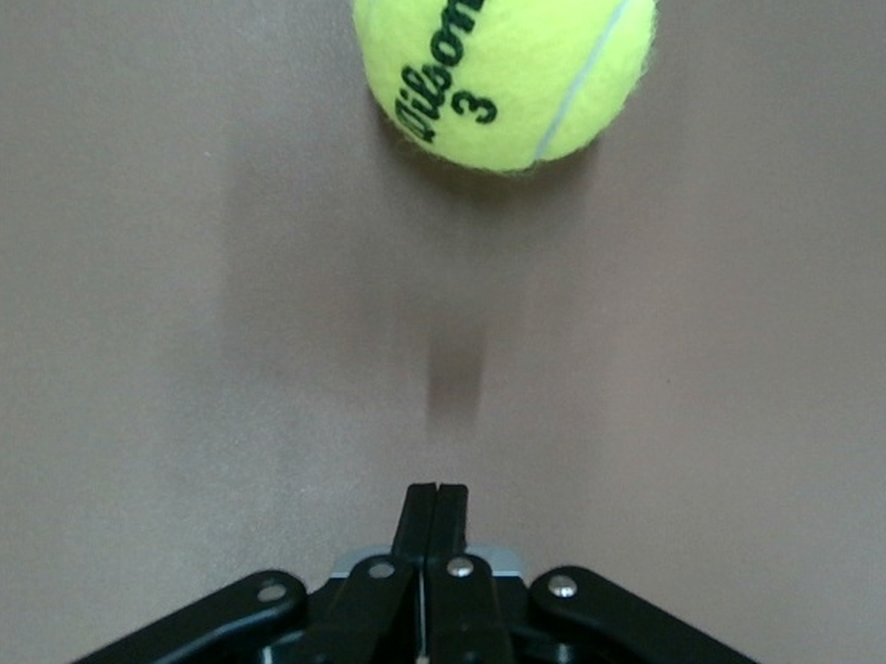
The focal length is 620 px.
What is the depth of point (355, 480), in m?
0.189
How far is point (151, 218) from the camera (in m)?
0.168
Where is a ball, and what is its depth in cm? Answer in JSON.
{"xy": [504, 31], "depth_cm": 11.8}
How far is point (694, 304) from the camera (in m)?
0.199
